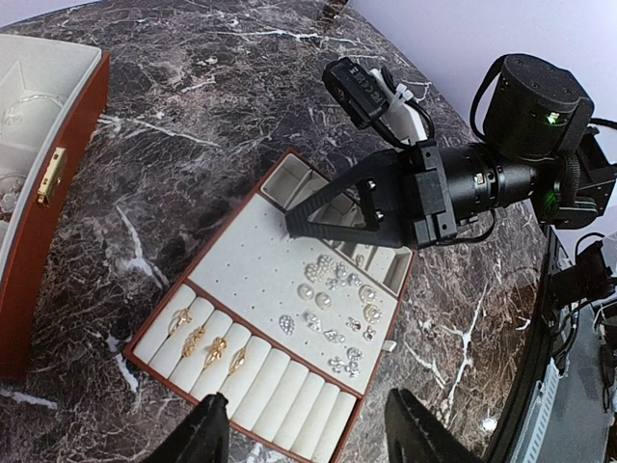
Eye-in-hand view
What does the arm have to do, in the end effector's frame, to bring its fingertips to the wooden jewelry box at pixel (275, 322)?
2.0 cm to the left, 5.4 cm down and 10.8 cm forward
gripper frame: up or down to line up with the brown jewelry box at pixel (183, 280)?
down
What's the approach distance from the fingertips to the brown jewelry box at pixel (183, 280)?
10.6 cm
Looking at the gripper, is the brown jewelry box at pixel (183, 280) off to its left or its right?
left
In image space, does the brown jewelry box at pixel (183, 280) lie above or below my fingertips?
above
